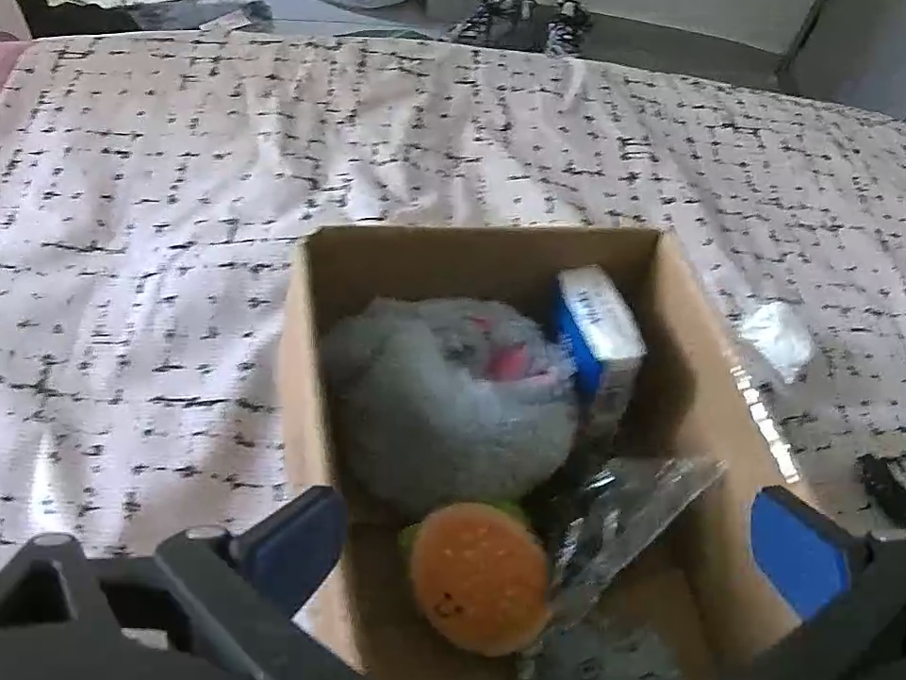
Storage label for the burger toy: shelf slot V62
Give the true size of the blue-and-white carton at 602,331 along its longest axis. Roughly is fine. 0.07 meters end to end.
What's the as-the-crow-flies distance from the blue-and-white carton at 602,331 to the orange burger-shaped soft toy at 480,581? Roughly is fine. ~0.11 meters
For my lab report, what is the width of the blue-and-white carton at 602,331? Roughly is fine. 0.03 meters
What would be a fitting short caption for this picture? Soft toys and packaging in a cardboard box
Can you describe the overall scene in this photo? An open cardboard box sits on a pale, wrinkled cloth patterned with dark broken lines. Inside it are a fluffy grey item, a toy burger with a face, a small blue-and-white carton and some clear plastic packaging. Dark gripper fingers with blue pads reach in from the bottom corners.
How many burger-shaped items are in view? Just one
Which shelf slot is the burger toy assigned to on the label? The burger toy is assigned to shelf slot V62.
